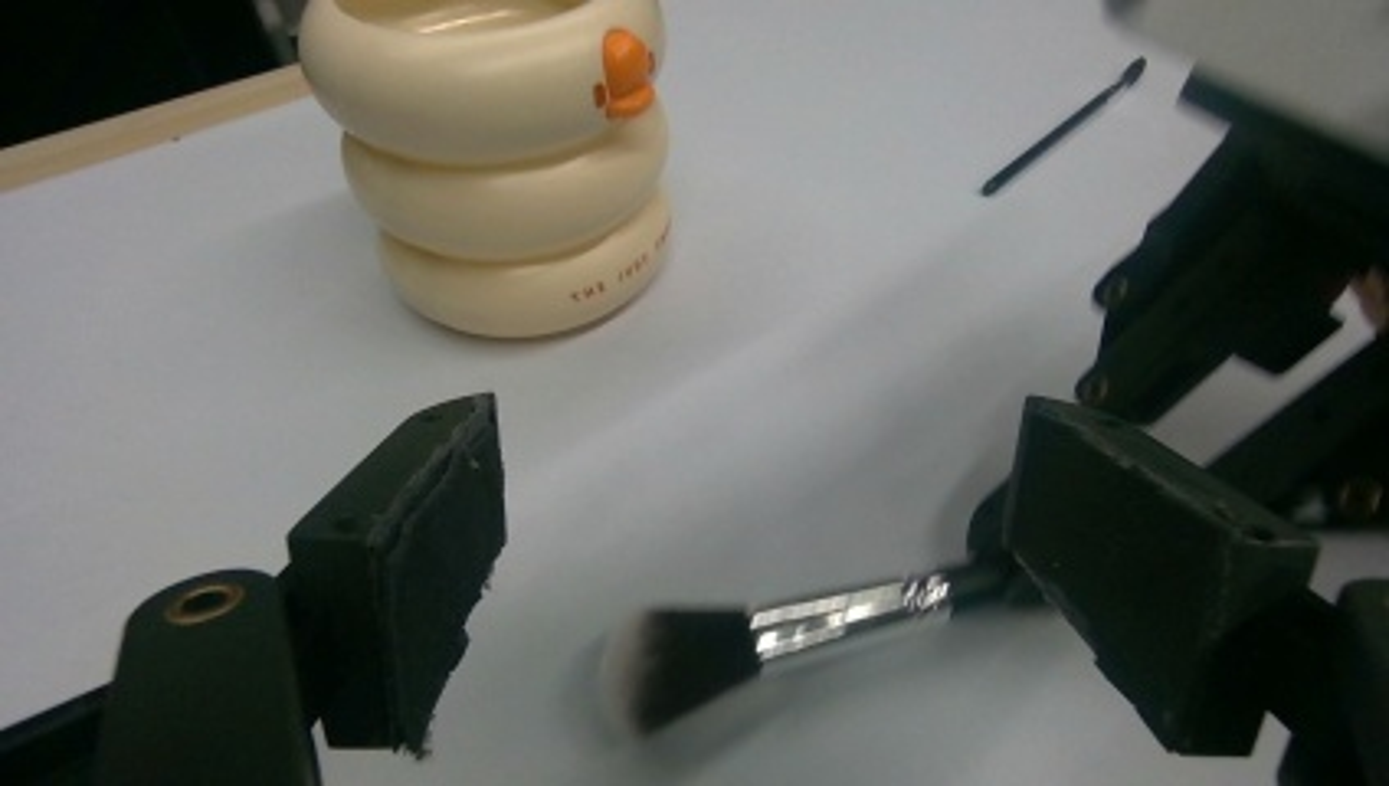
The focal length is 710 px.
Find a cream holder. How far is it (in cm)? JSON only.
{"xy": [532, 207], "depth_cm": 20.3}
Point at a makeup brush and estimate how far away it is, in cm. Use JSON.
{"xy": [686, 653], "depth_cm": 16.2}
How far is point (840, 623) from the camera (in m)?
0.17
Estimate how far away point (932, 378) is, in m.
0.24
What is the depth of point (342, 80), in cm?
18.0
